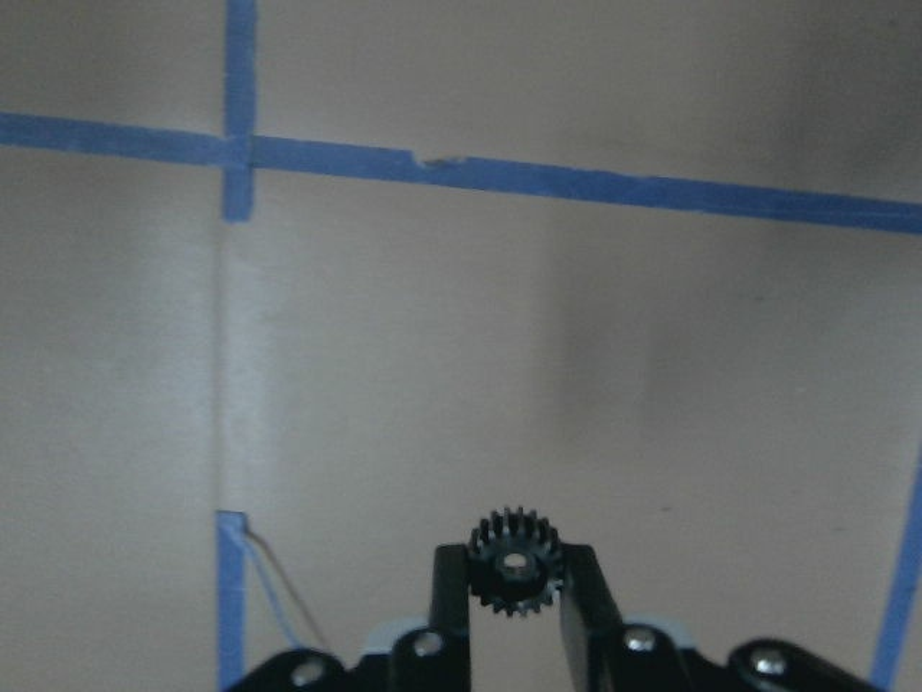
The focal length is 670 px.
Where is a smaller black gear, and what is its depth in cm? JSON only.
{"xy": [513, 548], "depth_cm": 15.7}
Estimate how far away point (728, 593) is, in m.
0.248
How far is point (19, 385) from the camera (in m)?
0.226
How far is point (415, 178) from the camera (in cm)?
21.5
